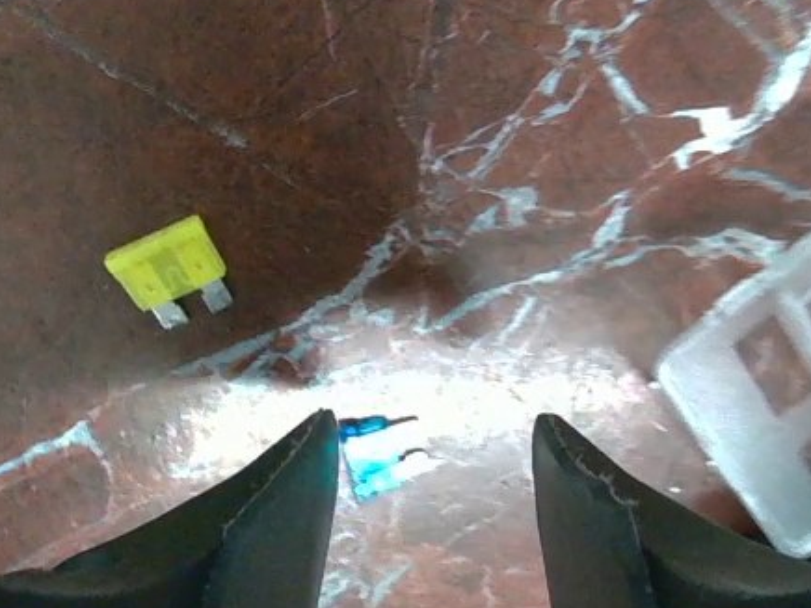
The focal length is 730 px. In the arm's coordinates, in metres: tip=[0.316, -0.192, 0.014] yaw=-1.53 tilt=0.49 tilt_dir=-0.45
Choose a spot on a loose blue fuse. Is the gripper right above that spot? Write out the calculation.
Loose blue fuse: at (380, 454)
Spot straight below the gripper: (392, 384)
Gap right in the picture ≈ -0.004 m
Gap up in the picture ≈ -0.018 m
Picture right, in the arm's axes = (cos(yaw), sin(yaw)) = (cos(-1.53), sin(-1.53)) = (0.041, -0.999)
Picture up, in the arm's axes = (-sin(yaw), cos(yaw)) = (0.999, 0.041)
Move = gap right · picture right + gap up · picture up = -0.004 · (0.041, -0.999) + (-0.018) · (0.999, 0.041) = (-0.018, 0.003) m
Target = tip + move = (0.316, -0.192) + (-0.018, 0.003) = (0.298, -0.189) m
Distance to move = √((-0.018)² + 0.003²) = 0.018 m
Lined up (within 0.02 m)? 0.018 < 0.02, so yes
